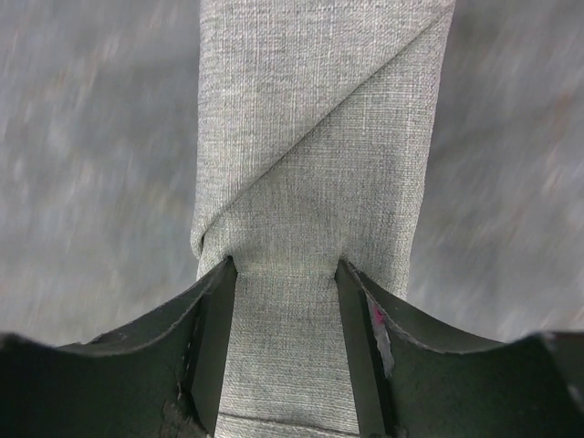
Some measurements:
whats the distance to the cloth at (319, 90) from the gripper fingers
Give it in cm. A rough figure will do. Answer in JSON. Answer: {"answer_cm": 7}
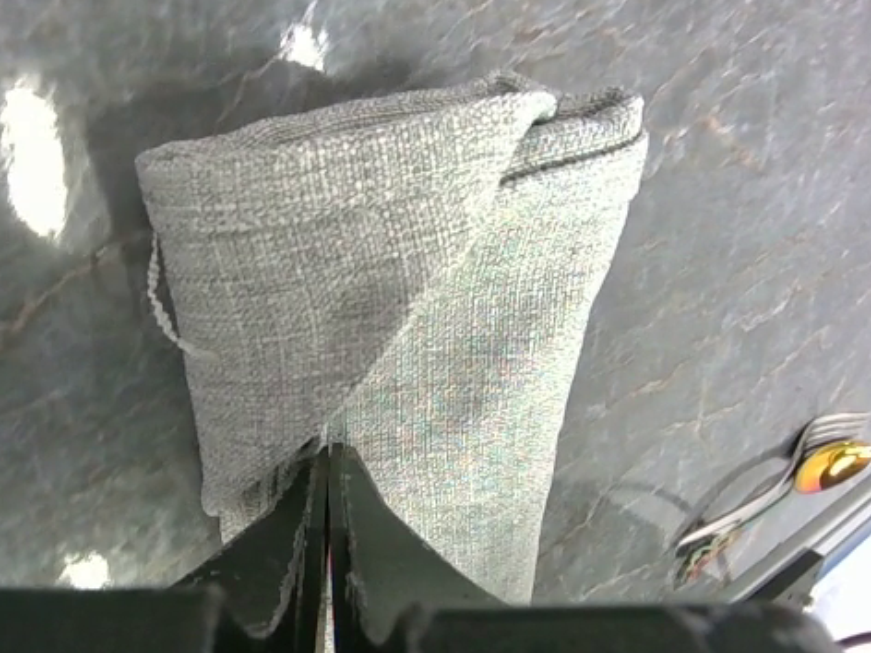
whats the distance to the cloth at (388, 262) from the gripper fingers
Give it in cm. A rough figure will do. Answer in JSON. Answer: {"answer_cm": 5}
